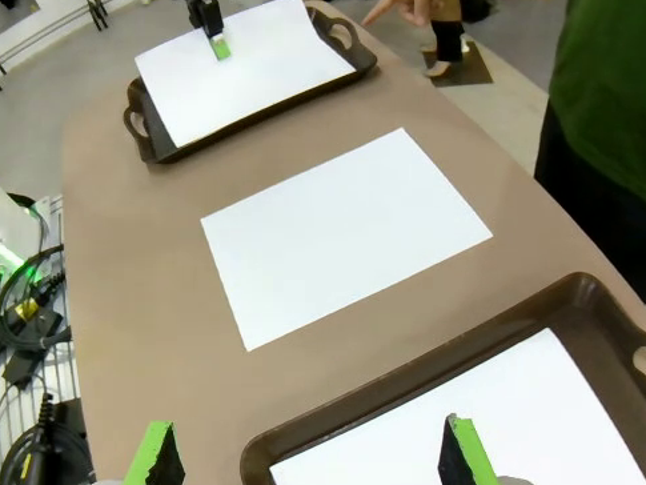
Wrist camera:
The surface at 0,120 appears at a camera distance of 315.8 cm.
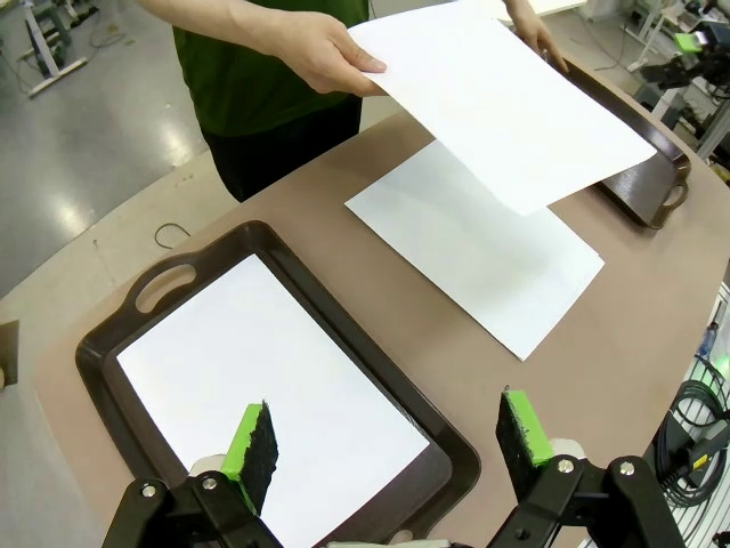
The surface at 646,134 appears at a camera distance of 64.6 cm.
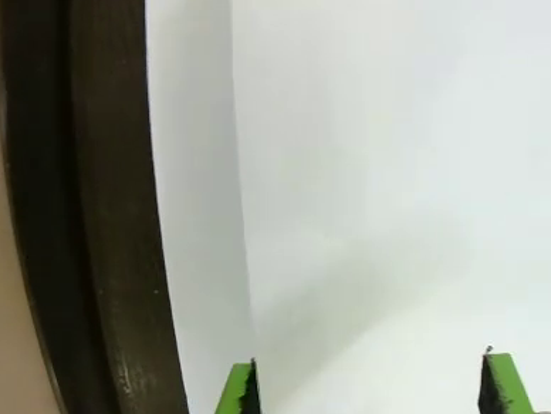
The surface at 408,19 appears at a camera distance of 17.1 cm.
